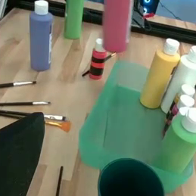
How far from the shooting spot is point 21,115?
490 millimetres

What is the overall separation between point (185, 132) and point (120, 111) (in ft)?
0.73

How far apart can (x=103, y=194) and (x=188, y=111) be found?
6.32 inches

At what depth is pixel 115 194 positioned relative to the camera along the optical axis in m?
0.37

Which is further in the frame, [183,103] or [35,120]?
[183,103]

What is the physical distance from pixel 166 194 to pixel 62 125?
0.23 m

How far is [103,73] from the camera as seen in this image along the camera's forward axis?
0.63 metres

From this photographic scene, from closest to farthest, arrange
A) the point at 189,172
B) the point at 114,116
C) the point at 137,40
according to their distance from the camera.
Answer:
the point at 189,172 < the point at 114,116 < the point at 137,40

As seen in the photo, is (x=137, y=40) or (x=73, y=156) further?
(x=137, y=40)

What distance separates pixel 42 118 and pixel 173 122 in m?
0.28

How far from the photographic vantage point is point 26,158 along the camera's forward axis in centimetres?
8.9

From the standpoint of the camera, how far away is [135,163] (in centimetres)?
32.6

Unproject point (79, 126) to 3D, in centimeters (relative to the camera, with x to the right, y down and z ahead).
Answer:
(-3.7, 5.6, 49.3)

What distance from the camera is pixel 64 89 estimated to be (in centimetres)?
56.2

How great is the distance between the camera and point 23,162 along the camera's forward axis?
87 millimetres

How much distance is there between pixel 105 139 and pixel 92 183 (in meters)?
0.09

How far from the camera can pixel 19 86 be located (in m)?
0.55

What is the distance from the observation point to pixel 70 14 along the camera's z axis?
2.203 ft

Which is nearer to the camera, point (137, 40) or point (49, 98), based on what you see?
point (49, 98)

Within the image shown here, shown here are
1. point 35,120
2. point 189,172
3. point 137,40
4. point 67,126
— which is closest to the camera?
point 35,120

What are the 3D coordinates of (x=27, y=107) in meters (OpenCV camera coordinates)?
(-0.143, 0.019, 0.507)

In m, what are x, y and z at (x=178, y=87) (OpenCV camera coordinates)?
(0.164, -0.022, 0.495)
